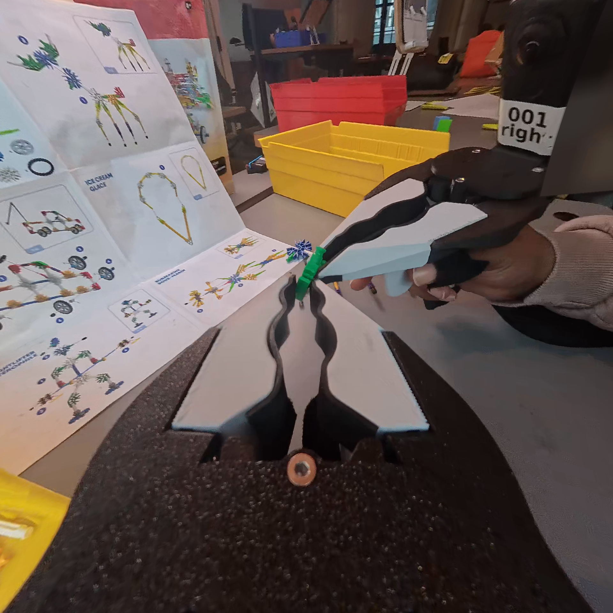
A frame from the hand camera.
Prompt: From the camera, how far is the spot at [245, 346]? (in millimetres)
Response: 88 mm.

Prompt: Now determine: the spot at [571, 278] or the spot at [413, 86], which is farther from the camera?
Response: The spot at [413, 86].

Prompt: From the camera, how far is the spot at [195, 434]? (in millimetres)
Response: 62 mm.

